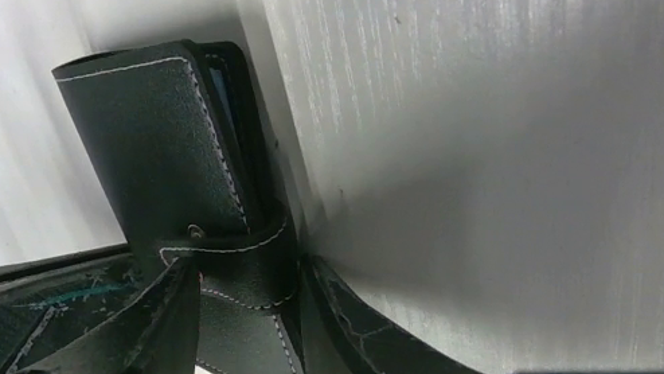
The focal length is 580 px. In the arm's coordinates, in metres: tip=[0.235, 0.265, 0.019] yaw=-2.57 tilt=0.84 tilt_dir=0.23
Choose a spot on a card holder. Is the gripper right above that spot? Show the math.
Card holder: pixel (157, 143)
Where the gripper would land: (247, 265)
Gap right in the image ≈ -0.030 m
Gap up in the image ≈ 0.026 m
Image right, in the arm's axes = (cos(yaw), sin(yaw)) = (cos(-2.57), sin(-2.57)) = (-0.841, -0.541)
Image up, in the arm's axes = (-sin(yaw), cos(yaw)) = (0.541, -0.841)
Move = gap right * image right + gap up * image up = -0.030 * (-0.841, -0.541) + 0.026 * (0.541, -0.841) = (0.039, -0.006) m
New position = tip + move = (0.235, 0.265) + (0.039, -0.006) = (0.274, 0.259) m
Length of the move = sqrt(0.039^2 + (-0.006)^2) = 0.039 m
Lined up (within 0.02 m)? 0.039 >= 0.02, so no
